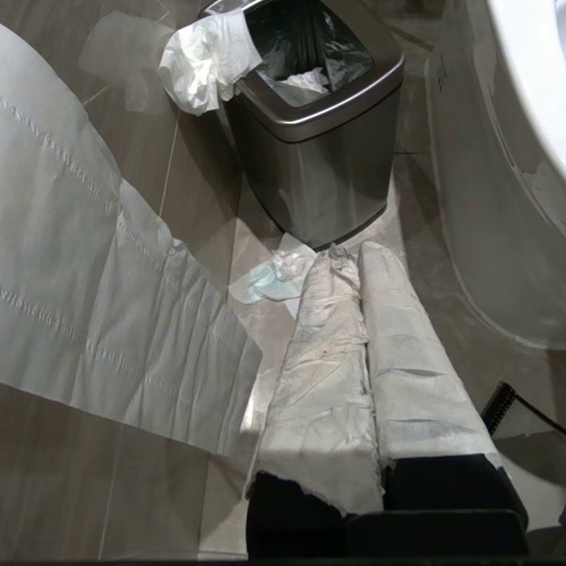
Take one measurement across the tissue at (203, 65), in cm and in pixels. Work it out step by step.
True size ≈ 10.8 cm
Opposite edges: (162, 82), (254, 46)
Apparent size = √((254 - 162)² + (82 - 46)²) = 99 px
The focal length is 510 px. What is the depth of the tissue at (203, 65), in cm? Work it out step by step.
Distance from the camera = focal length · true size / apparent size = 510 · 10.8 / 99 = 55.6 cm
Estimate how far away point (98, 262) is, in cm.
20.0
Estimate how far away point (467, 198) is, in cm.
68.2
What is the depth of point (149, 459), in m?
0.498
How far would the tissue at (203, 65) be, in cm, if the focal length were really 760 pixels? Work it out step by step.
Distance from the camera = focal length · true size / apparent size = 760 · 10.8 / 99 = 82.9 cm
